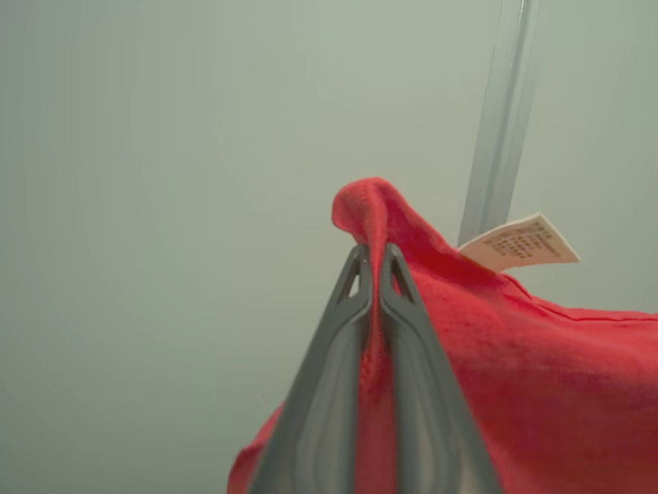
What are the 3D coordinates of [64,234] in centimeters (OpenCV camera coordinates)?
(-35.0, -1.6, 47.3)

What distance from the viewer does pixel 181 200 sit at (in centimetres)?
46.3

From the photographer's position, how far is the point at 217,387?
1.713ft

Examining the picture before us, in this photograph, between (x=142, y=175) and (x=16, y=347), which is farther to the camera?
(x=16, y=347)

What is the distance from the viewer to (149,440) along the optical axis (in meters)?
0.541

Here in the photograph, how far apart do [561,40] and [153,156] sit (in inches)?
22.63

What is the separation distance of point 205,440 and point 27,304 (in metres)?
0.319

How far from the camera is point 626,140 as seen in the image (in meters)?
0.447

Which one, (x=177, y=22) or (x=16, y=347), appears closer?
(x=177, y=22)

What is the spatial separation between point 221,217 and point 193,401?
0.924ft

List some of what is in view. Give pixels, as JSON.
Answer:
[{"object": "small printed label", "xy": [519, 241]}]

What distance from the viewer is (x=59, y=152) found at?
0.449m

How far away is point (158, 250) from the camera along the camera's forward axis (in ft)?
1.569

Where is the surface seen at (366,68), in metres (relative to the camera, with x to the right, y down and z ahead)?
(0.049, -0.233, 0.427)

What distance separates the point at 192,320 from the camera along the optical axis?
0.500 m

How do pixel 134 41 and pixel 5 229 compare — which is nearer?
pixel 134 41

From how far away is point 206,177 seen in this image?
1.497ft

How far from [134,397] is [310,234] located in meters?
0.360
